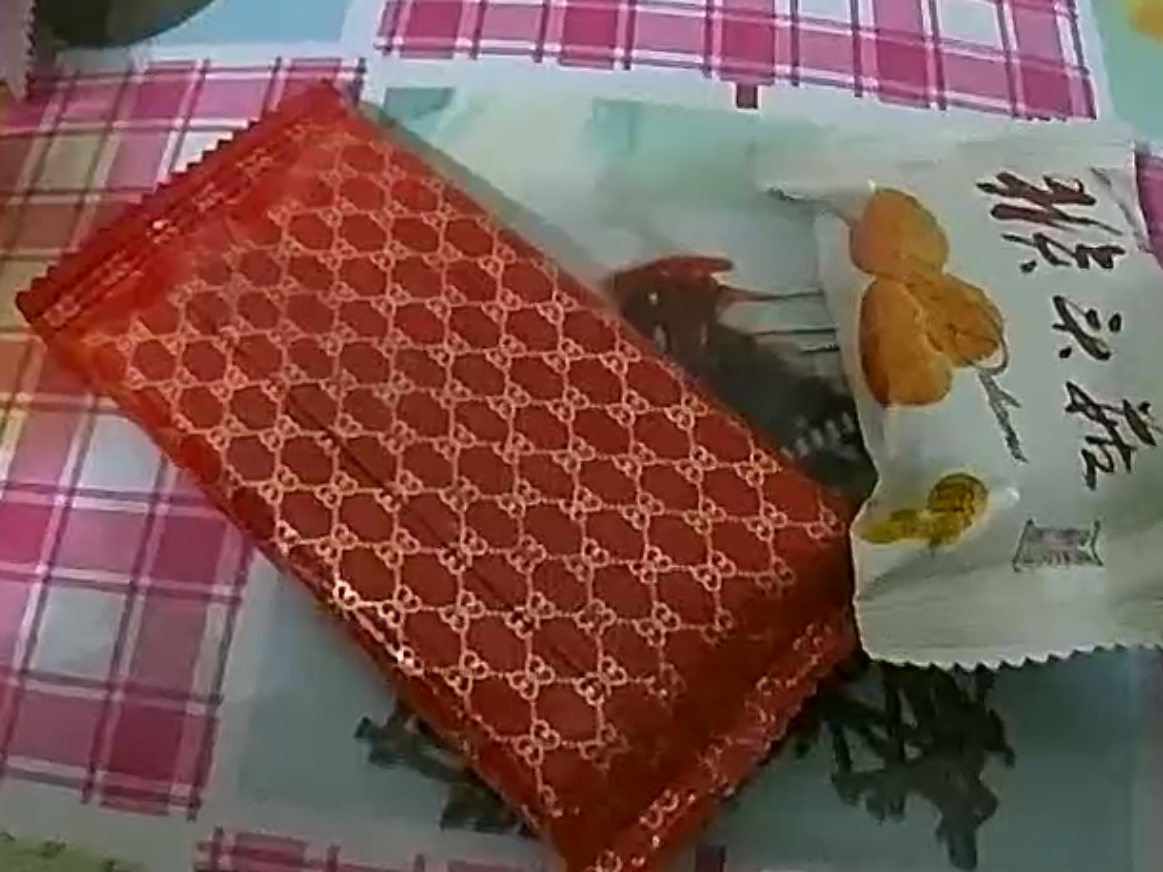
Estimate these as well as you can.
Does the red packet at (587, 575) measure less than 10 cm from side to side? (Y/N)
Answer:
Y
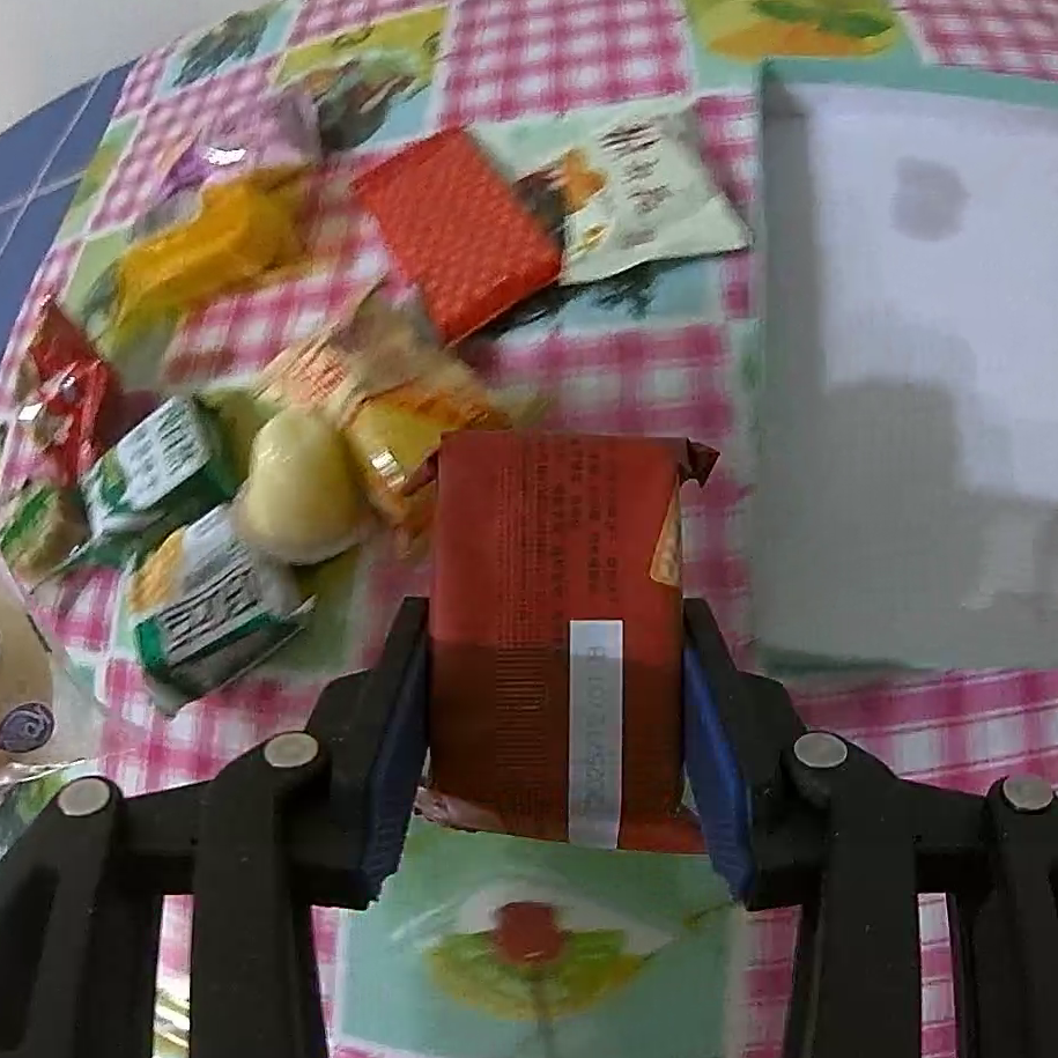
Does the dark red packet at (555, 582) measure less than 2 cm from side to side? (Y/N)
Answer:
N
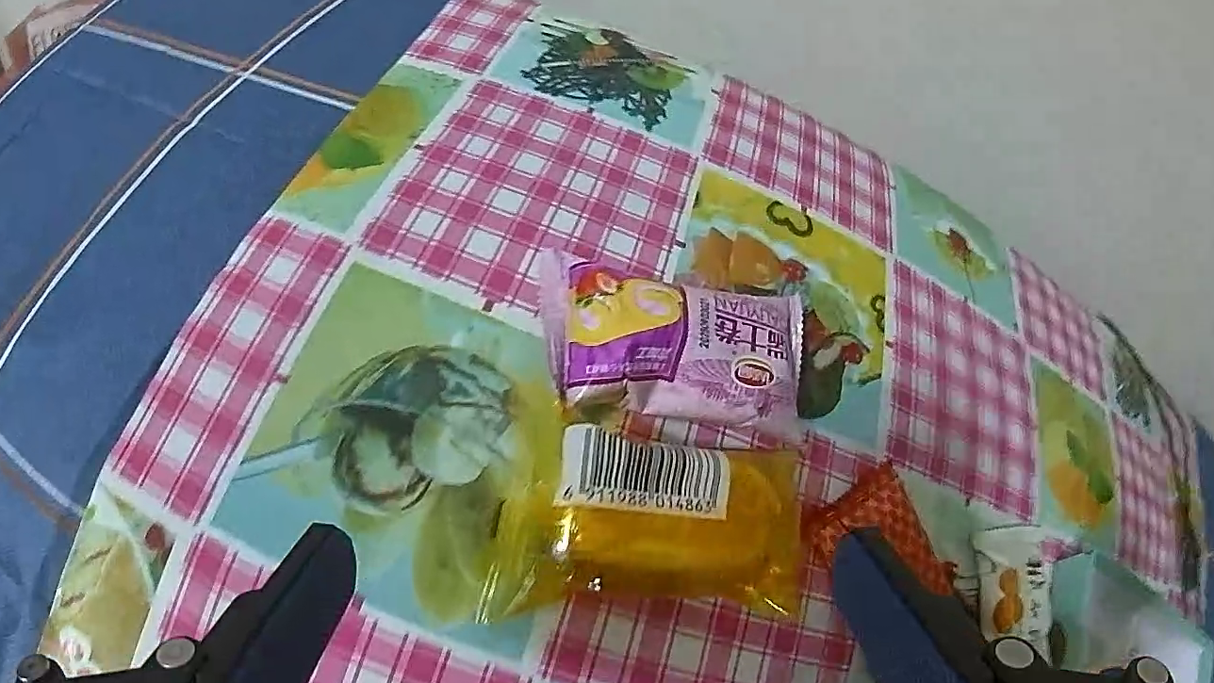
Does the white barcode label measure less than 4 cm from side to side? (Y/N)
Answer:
Y
